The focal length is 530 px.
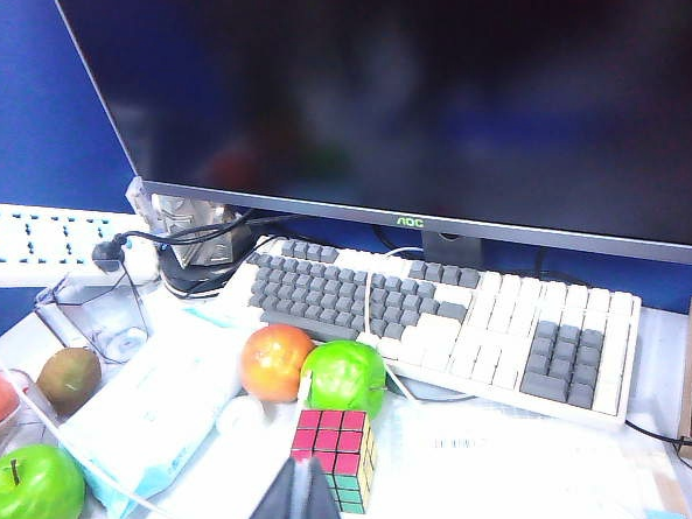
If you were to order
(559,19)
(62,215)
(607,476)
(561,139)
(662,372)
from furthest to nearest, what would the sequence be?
(62,215) > (662,372) > (607,476) > (561,139) > (559,19)

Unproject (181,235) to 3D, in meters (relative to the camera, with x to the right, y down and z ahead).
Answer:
(-0.197, -0.029, 0.638)

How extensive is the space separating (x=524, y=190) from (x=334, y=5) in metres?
0.184

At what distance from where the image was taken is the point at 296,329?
0.533m

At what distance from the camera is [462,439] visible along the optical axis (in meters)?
0.465

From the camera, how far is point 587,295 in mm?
509

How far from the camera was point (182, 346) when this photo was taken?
563 mm

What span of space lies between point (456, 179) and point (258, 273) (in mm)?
318

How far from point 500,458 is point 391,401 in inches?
4.52

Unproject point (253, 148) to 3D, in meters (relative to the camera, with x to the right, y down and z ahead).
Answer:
(-0.082, -0.099, 0.474)

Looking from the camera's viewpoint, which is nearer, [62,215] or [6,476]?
[6,476]

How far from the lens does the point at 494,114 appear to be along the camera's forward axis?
14.05 inches

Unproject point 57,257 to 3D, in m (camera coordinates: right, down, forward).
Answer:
(-0.347, -0.003, 0.646)

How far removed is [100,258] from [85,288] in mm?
53

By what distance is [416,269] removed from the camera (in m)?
0.583

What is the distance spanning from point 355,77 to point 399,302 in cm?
25.6

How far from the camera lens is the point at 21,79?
66.0cm

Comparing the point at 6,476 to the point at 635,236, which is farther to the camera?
the point at 6,476

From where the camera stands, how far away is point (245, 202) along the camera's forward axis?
0.532 m

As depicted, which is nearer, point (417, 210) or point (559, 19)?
point (559, 19)

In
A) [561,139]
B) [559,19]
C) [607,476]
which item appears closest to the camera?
[559,19]

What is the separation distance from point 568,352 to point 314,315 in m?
0.254

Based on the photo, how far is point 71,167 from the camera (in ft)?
2.438
